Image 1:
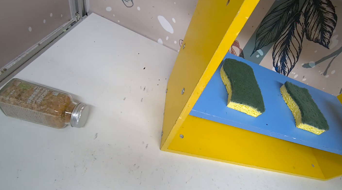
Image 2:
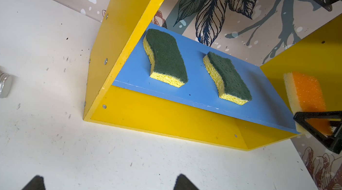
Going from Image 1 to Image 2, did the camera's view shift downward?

Yes

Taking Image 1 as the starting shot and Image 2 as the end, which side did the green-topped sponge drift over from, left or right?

Right

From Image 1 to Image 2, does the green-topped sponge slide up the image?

Yes

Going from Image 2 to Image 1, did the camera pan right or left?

Left

